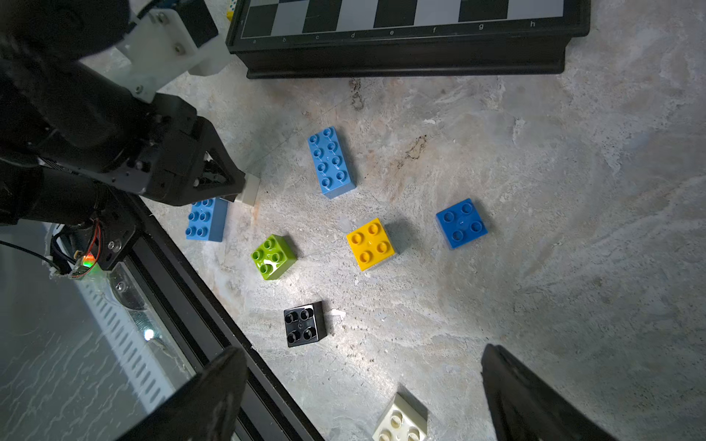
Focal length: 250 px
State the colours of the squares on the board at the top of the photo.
Black and light grey

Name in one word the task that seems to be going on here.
Sorting

How far does the spot at x=245, y=216 lie from the point of view of this shot (centimeters)?
27.9

From this vantage point, how far off is the spot at x=403, y=129 (centimeters)?
25.1

Report the depth value at the oblong light-blue brick located at x=206, y=219. [centimeters]
27.0

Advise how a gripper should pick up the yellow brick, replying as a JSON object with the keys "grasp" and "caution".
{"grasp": "close the jaws on two opposite flat sides", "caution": "grip gently and avoid bumping the nearby bricks"}

Which one is closer up, the spot at x=279, y=79 or the spot at x=645, y=229?
spot at x=645, y=229

